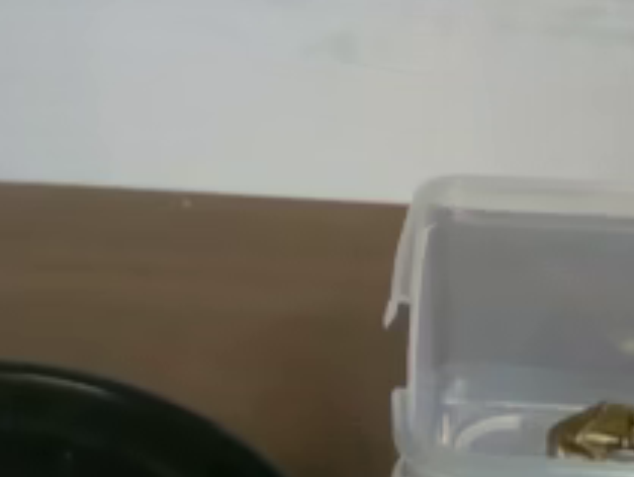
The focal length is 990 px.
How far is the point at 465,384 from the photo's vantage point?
0.42m

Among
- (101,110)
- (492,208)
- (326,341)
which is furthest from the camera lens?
(101,110)

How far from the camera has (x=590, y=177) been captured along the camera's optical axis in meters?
0.60

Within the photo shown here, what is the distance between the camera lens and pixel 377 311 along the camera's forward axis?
50.5cm

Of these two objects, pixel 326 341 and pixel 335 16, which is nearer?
pixel 326 341

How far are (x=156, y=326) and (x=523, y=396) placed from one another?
7.35 inches

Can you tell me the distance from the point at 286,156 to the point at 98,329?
190mm

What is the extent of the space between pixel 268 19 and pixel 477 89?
0.428ft

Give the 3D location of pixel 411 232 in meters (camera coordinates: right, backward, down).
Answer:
(0.033, -0.344, -0.002)

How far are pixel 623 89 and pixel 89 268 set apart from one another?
0.32m

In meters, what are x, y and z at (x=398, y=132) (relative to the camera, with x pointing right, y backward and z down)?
(0.052, -0.613, -0.065)

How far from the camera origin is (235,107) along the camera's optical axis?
62.3 cm

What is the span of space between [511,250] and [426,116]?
0.771 ft

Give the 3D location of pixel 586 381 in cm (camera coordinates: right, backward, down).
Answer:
(11.7, -41.5, 6.2)

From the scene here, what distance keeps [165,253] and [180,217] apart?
0.05m

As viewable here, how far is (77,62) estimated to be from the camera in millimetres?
627

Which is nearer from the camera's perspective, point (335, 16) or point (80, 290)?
point (80, 290)

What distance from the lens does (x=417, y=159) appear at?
619 millimetres

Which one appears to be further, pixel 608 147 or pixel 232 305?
pixel 608 147

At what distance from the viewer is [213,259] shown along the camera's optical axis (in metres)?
0.56

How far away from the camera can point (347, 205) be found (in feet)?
2.06

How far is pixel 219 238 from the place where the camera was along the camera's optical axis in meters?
0.59

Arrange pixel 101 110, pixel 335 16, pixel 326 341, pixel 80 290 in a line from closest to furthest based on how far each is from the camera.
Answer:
pixel 326 341 < pixel 80 290 < pixel 335 16 < pixel 101 110
